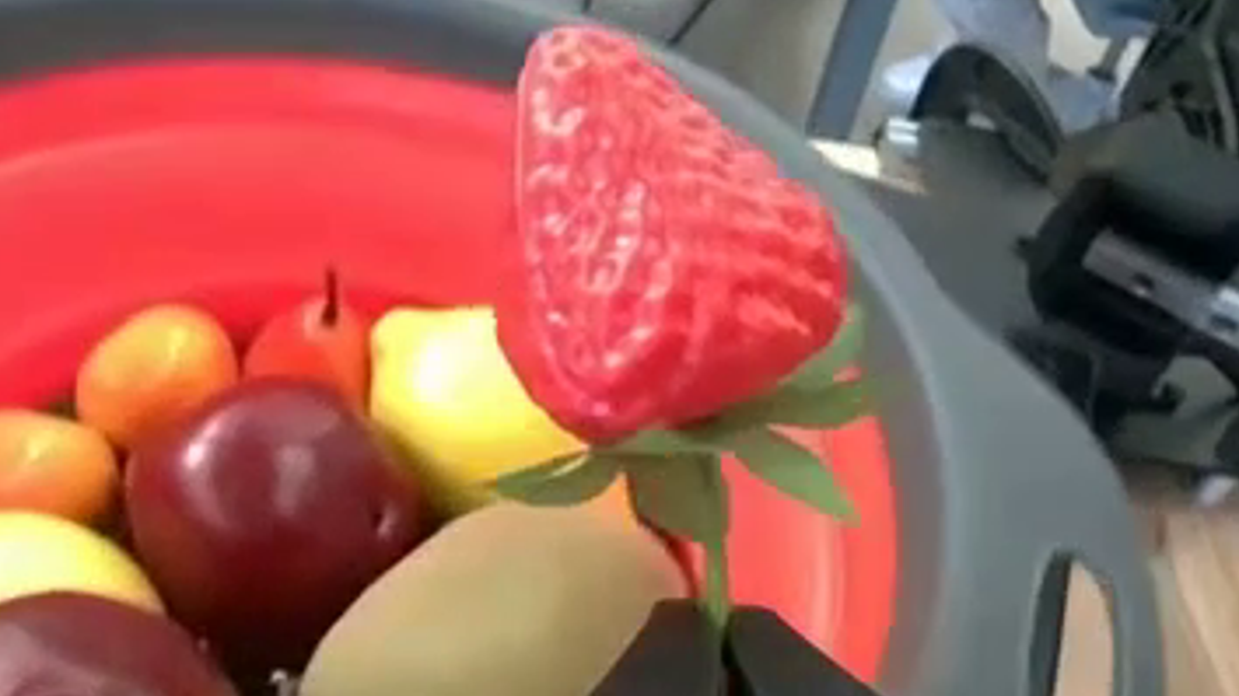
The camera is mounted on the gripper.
If the camera's far clipping plane were pulled steadily inward, which of the small round orange fruit at (162, 365) or the red strawberry at (673, 295) would get clipped first?
A: the red strawberry B: the small round orange fruit
-> B
If you rotated the image a half turn, which side of the red strawberry at (673, 295) would the small round orange fruit at (162, 365) be on, right or left?
A: right B: left
-> A
When the small round orange fruit at (162, 365) is spotted after the red strawberry at (673, 295) during a straight side-to-side glance across the photo, toward which side, right or left, is the glance moving?
A: right B: left
-> B
